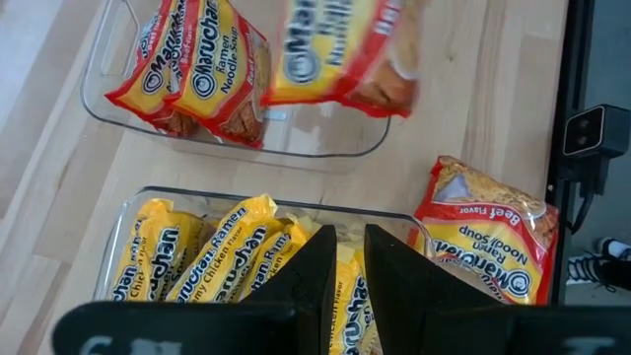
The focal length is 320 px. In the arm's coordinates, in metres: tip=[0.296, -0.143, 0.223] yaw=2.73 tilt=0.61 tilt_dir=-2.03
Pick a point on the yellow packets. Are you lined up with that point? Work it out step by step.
Yellow packets: at (212, 261)
Spot straight below the gripper: (321, 256)
Gap right in the picture ≈ -0.083 m
Gap up in the picture ≈ -0.007 m
Picture right, in the arm's axes = (cos(yaw), sin(yaw)) = (cos(2.73), sin(2.73)) = (-0.916, 0.400)
Picture up, in the arm's axes = (-sin(yaw), cos(yaw)) = (-0.400, -0.916)
Move = gap right * picture right + gap up * picture up = -0.083 * (-0.916, 0.400) + (-0.007) * (-0.400, -0.916) = (0.079, -0.027) m
Goal = tip + move = (0.296, -0.143) + (0.079, -0.027) = (0.375, -0.170) m
Distance to move = sqrt(0.079^2 + (-0.027)^2) = 0.083 m
Lined up (within 0.02 m)? 0.083 >= 0.02, so no
